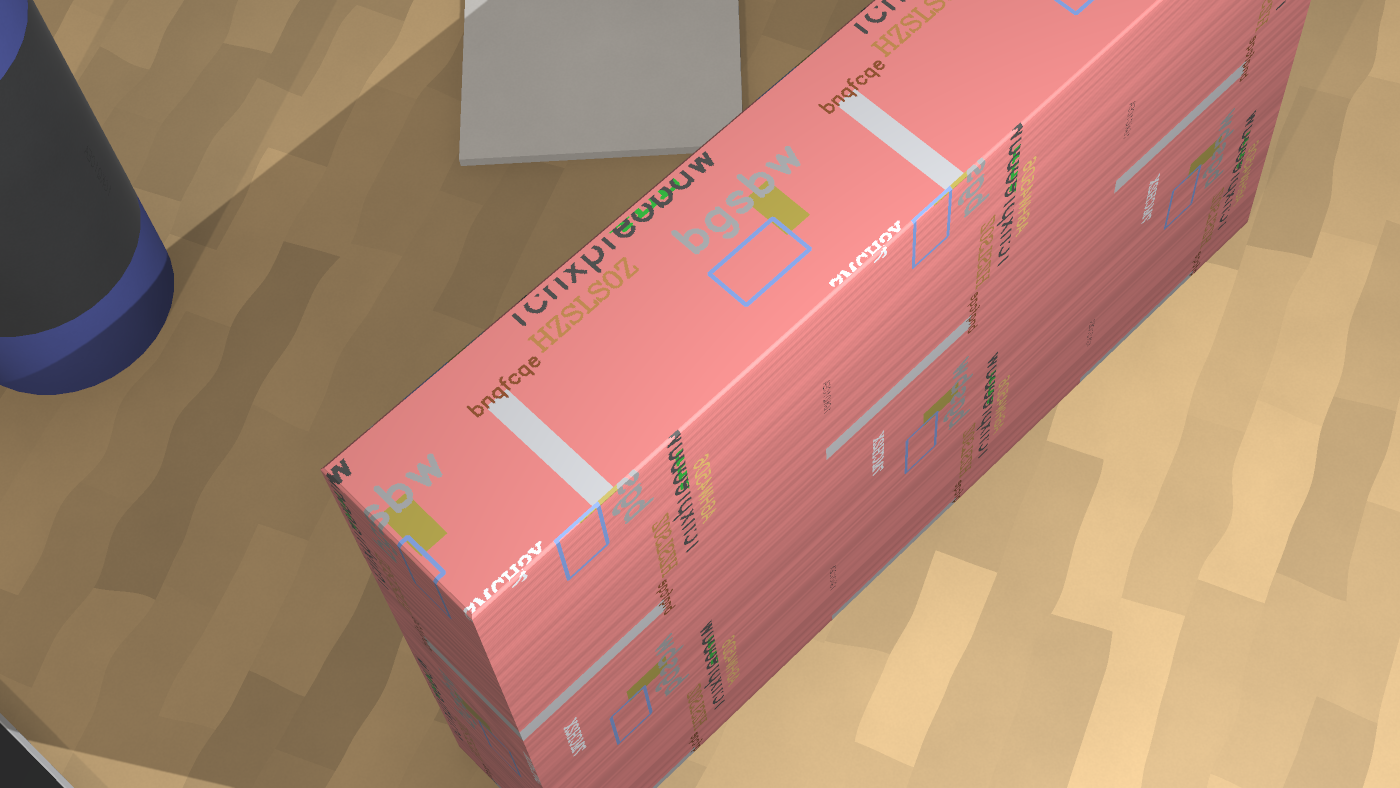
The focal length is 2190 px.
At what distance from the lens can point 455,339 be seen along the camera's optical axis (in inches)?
29.10

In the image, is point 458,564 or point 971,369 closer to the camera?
point 458,564

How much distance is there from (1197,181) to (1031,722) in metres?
0.172

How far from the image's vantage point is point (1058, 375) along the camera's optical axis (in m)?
0.691

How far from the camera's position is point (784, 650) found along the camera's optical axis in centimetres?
66.5

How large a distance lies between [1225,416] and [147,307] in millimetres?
358

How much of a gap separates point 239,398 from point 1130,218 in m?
0.300

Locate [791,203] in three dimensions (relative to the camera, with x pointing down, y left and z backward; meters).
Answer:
(-0.046, -0.022, -0.524)

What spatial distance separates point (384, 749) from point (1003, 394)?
21.8 centimetres

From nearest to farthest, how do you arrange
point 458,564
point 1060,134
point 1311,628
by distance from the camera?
point 458,564, point 1060,134, point 1311,628

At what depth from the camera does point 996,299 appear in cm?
60.0

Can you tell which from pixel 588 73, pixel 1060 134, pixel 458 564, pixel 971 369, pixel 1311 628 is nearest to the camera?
pixel 458 564

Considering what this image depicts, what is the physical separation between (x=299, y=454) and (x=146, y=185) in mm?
126

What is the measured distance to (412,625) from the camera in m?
0.562

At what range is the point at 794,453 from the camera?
56.1 centimetres

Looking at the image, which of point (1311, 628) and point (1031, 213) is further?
point (1311, 628)

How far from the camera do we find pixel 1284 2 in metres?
0.617

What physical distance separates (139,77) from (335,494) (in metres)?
0.345

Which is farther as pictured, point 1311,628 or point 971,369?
point 1311,628

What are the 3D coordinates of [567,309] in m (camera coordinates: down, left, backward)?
(-0.020, 0.031, -0.515)

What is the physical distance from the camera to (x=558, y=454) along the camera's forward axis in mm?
497

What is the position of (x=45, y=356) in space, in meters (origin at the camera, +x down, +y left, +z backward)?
(-0.012, 0.214, -0.717)

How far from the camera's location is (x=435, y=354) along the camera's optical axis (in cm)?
73.7
